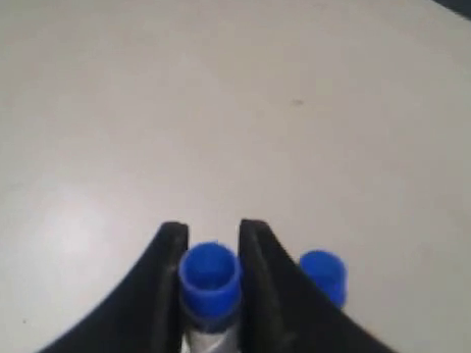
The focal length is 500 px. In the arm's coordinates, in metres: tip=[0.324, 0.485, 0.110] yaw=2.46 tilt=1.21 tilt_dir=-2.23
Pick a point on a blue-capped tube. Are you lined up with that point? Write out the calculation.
Blue-capped tube: pixel (207, 273)
Where the gripper would land if lowered straight down: below the image
Error right in the image ≈ -0.001 m
Error up in the image ≈ -0.015 m (measured parallel to the ground, though from here the point appears above the landing spot)
Image right, in the arm's axes = (cos(yaw), sin(yaw)) = (cos(2.46), sin(2.46)) = (-0.777, 0.630)
Image up, in the arm's axes = (-sin(yaw), cos(yaw)) = (-0.630, -0.777)
Move = error right * image right + error up * image up = -0.001 * (-0.777, 0.630) + (-0.015) * (-0.630, -0.777) = (0.010, 0.011) m
Target = tip + move = (0.324, 0.485) + (0.010, 0.011) = (0.334, 0.496) m
Distance to move = sqrt(0.010^2 + 0.011^2) = 0.015 m
Lined up (within 0.02 m)? 0.015 < 0.02, so yes
